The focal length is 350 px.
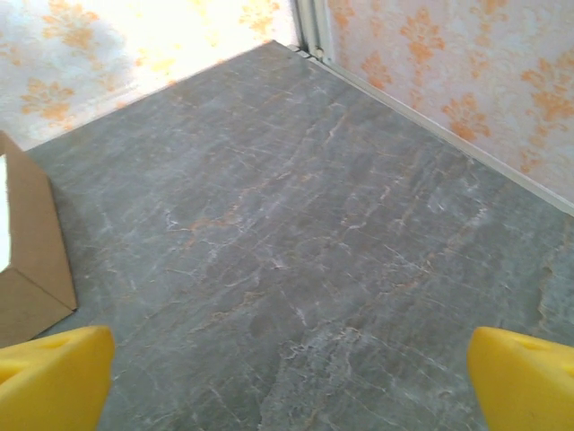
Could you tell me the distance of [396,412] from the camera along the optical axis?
166 mm

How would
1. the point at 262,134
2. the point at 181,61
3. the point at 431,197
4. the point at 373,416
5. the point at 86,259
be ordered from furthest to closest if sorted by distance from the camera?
the point at 181,61, the point at 262,134, the point at 86,259, the point at 431,197, the point at 373,416

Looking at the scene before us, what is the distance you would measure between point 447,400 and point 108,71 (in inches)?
18.71

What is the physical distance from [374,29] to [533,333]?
34.8cm

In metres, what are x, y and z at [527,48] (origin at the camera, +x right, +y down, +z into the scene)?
(0.174, -0.120, 0.254)

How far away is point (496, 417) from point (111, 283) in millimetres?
249

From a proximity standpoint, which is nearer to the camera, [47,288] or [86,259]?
[47,288]

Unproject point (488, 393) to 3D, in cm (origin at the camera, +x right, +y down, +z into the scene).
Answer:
(4.9, 4.4, 8.5)

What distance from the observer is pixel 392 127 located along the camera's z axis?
0.309m

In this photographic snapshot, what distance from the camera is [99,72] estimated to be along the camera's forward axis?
0.422 meters

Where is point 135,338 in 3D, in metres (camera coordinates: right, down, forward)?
(-0.098, 0.080, 0.220)

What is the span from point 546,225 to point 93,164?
1.313 feet

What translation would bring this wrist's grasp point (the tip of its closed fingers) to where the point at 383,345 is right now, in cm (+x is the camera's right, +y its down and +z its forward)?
(5.0, 3.6, 9.4)

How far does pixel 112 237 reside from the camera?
287 mm

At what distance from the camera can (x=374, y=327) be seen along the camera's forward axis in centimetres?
19.5

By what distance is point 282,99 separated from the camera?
37.8 cm

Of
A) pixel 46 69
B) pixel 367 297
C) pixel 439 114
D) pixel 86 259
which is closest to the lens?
pixel 367 297

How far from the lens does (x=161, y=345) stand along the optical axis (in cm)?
21.3

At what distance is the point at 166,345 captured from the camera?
0.699 ft

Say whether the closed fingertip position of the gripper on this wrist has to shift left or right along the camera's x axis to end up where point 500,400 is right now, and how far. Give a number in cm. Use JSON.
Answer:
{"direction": "right", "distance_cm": 4.8}

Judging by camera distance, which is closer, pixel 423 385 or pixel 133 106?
pixel 423 385

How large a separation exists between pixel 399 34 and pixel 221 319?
0.332 metres

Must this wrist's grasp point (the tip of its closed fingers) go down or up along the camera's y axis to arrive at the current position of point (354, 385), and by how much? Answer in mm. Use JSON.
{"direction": "down", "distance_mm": 53}

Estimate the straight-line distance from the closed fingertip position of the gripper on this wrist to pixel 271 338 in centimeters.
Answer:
11.7

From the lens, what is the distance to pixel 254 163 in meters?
0.313

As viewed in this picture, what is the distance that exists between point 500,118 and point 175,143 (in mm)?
308

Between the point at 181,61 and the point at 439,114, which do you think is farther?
the point at 181,61
